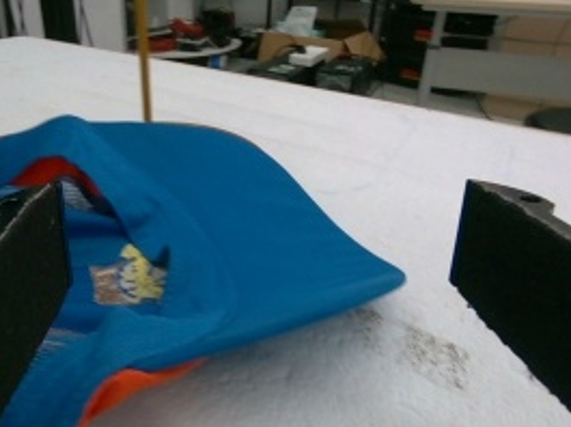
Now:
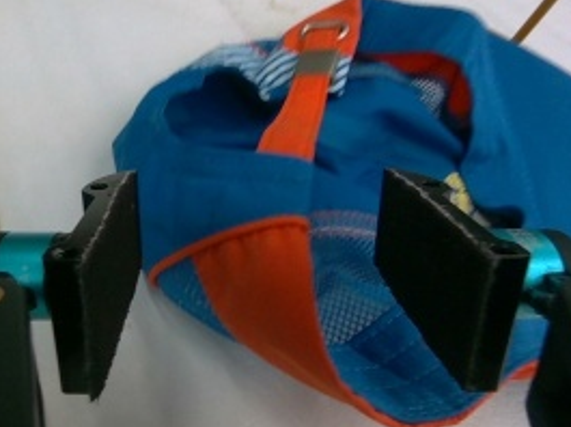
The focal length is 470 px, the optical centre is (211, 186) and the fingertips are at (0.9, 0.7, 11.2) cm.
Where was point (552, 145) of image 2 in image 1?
[204, 180]
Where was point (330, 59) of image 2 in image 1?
out of view
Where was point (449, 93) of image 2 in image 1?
[80, 184]
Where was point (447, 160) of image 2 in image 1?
[115, 237]
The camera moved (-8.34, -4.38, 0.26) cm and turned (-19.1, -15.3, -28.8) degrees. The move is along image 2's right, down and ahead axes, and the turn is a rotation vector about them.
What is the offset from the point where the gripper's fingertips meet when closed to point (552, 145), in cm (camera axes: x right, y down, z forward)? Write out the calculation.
Same point in image 1: (204, 180)
Lens distortion: small
Corrected for the turn = (204, 180) rotated by (19.1, 15.3, 28.8) degrees = (377, 50)
Disparity in x = 377 − 552 = -175 px
Pixels from centre = 377 − 211 = 166 px
Depth = (focal length × move right − pixels from centre × move ahead) ÷ disparity = (470 × (-8.34) − 166 × 0.26) ÷ (-175) = (-3919.8 − 43.16) ÷ (-175) = -3962.96 ÷ (-175) = 22.6 cm
Right of the camera ≈ 16.6 cm
Down from the camera ≈ -2.0 cm
Offset = (right, down, depth) − fingertips = (16.6, -2.0, 22.6) − (0.9, 0.7, 11.2) = (15.7, -2.7, 11.4) cm
If I closed now, would that point be between the fingertips? no
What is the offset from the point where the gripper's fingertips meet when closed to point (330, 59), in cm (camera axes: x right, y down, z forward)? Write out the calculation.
Same point in image 1: out of view, so can't triangulate
Depth by eye ≈ 18.4 cm
Right of the camera = (x − centre x) × depth ÷ focal length = (330 − 211) × 18.4 ÷ 470 = 4.7 cm
Down from the camera = (y − centre y) × depth ÷ focal length = (59 − 186) × 18.4 ÷ 470 = -5.0 cm
Offset = (right, down, depth) − fingertips = (4.7, -5.0, 18.4) − (0.9, 0.7, 11.2) = (3.8, -5.7, 7.2) cm
If I closed now, would that point be between the fingertips? no
